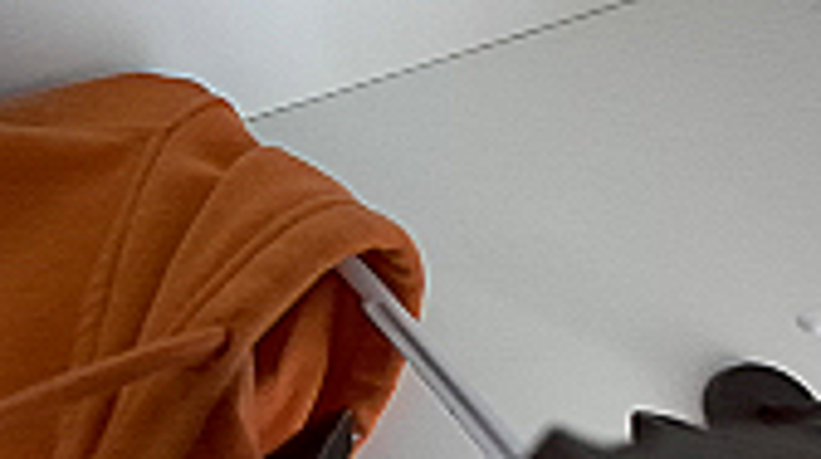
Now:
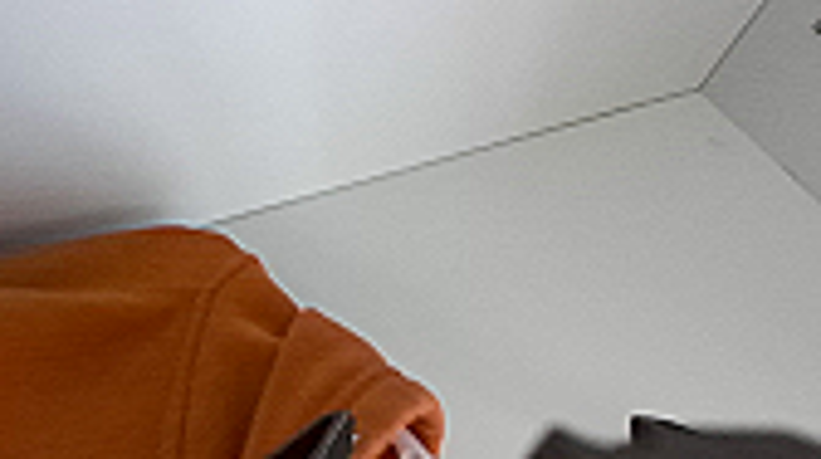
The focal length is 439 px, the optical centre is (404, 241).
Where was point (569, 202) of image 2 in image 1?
[608, 93]
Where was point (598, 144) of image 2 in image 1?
[648, 26]
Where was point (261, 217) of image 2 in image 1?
[273, 118]
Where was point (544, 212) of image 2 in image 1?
[578, 104]
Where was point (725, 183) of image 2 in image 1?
out of view
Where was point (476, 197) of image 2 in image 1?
[499, 91]
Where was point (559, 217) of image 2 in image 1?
[595, 109]
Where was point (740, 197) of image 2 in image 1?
out of view
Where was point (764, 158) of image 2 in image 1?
out of view
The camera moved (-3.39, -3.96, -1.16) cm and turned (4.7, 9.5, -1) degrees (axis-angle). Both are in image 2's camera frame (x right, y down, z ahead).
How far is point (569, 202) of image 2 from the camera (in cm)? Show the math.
Same point in image 1: (608, 93)
Lens distortion: small
Corrected for the turn = (608, 93) rotated by (-4.7, -9.5, 1) degrees = (524, 142)
Parallax in y = 142 - 202 = -60 px
Pixels from centre = 142 - 241 = -99 px
Depth = (focal length × move down - pixels from centre × move ahead) / parallax = (439 × (-3.96) - (-99) × (-1.16)) / (-60) = (-1738.44 - 114.84) / (-60) = -1853.28 / (-60) = 30.9 cm
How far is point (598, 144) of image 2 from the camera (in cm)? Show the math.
Same point in image 1: (648, 26)
Lens distortion: small
Corrected for the turn = (648, 26) rotated by (-4.7, -9.5, 1) degrees = (557, 86)
Parallax in y = 86 - 144 = -58 px
Pixels from centre = 86 - 241 = -155 px
Depth = (focal length × move down - pixels from centre × move ahead) / parallax = (439 × (-3.96) - (-155) × (-1.16)) / (-58) = (-1738.44 - 179.8) / (-58) = -1918.24 / (-58) = 33.1 cm
